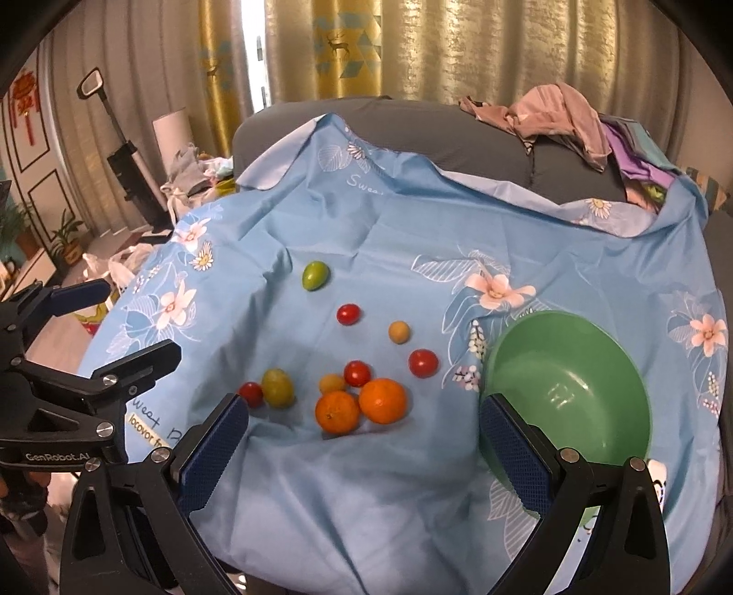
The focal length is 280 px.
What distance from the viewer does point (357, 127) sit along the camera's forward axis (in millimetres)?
530

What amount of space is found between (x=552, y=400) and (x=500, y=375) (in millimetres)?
75

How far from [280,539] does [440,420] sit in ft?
0.615

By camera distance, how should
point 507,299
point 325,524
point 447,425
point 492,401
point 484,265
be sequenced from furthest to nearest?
point 484,265 > point 507,299 > point 447,425 > point 325,524 > point 492,401

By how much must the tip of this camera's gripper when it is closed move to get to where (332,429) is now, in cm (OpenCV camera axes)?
(-3.1, 6.8, 11.3)

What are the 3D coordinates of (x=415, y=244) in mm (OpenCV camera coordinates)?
(81, -114, 444)

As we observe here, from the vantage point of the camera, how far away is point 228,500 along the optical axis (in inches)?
7.79

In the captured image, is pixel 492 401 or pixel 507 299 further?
pixel 507 299

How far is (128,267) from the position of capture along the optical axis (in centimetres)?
56.7

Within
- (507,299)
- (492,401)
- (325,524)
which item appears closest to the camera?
(492,401)

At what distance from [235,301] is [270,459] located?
226mm

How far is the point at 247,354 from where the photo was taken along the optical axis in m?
0.313

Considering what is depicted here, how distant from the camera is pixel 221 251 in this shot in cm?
42.5

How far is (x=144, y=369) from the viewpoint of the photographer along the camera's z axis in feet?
0.328

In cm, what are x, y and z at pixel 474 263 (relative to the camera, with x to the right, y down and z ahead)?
(15.2, -7.0, 36.7)

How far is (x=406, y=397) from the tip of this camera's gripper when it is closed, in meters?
0.136

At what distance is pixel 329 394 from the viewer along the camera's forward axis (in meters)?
0.257

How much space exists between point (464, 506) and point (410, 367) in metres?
0.154

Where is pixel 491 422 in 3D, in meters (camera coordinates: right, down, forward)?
(0.049, 0.042, 0.095)

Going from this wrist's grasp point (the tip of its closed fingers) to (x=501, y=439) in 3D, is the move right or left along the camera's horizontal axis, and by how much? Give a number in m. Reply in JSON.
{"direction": "right", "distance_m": 0.048}

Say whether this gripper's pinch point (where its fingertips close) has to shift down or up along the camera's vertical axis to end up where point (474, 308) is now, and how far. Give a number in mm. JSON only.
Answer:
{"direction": "up", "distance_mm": 44}

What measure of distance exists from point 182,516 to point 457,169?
26.05 inches

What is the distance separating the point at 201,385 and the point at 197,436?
0.733 ft

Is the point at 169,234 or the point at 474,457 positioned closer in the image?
the point at 474,457

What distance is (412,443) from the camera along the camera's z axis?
231mm

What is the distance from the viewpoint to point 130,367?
9.2 cm

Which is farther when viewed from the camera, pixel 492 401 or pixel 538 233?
pixel 538 233
